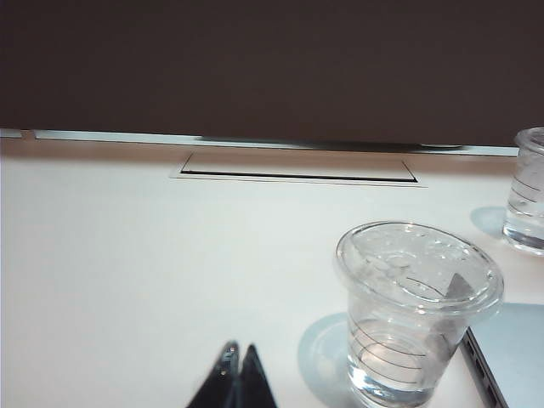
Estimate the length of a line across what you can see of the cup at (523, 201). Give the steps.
Actual span ≈ 13.9 cm
Edge pixels: (523, 130), (523, 250)
Span in pixels = 250 − 130 = 120 px
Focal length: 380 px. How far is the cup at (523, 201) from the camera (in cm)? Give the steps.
Distance from the camera = focal length × actual span / span in pixels = 380 × 13.9 / 120 = 44.0 cm
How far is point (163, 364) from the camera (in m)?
0.302
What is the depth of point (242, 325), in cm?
34.0
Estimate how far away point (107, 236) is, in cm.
47.0
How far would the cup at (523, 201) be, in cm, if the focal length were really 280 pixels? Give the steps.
Distance from the camera = focal length × actual span / span in pixels = 280 × 13.9 / 120 = 32.4 cm
